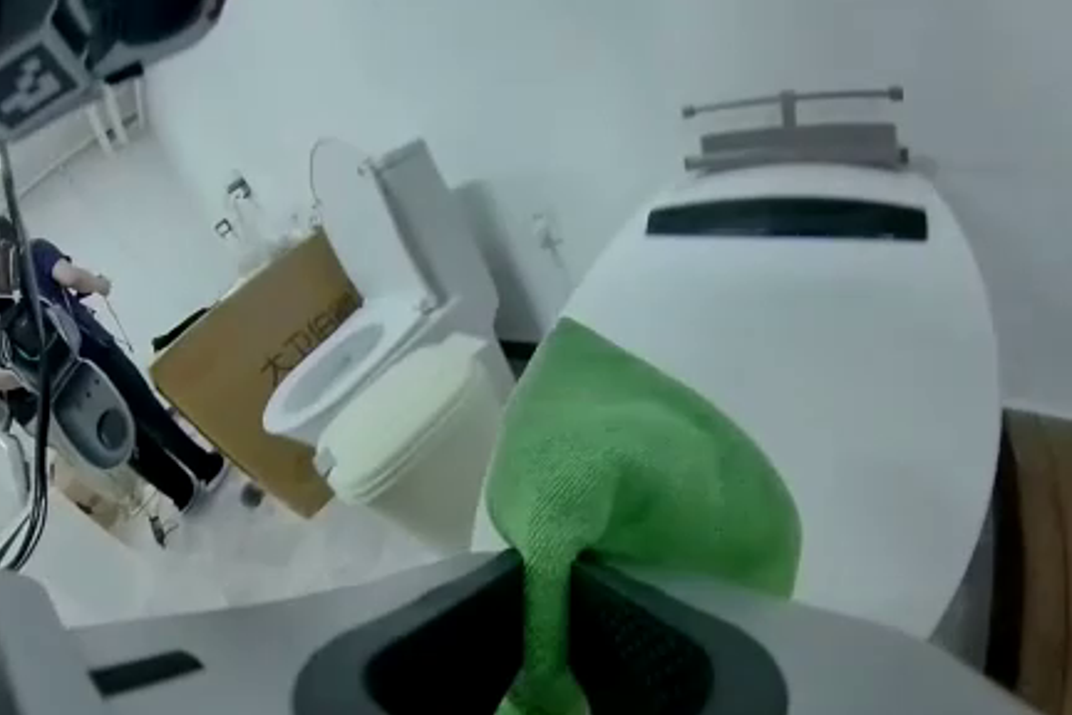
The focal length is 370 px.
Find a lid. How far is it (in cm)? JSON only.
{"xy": [398, 410], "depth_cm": 52.2}
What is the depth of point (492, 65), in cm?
58.0
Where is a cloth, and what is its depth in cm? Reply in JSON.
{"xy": [619, 465], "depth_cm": 10.4}
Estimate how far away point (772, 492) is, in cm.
11.2
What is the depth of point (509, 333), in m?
1.155
